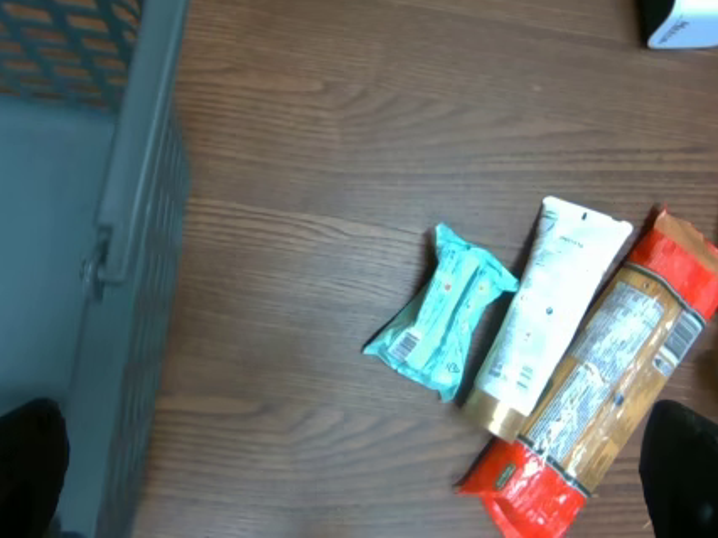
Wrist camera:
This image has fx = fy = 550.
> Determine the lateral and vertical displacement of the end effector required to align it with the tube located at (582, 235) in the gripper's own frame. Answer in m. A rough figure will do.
0.20m right; 0.13m down.
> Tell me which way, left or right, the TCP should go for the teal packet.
Right.
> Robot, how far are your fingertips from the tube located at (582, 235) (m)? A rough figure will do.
Approximately 0.42m.
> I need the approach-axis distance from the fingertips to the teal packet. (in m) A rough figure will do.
Approximately 0.29m.
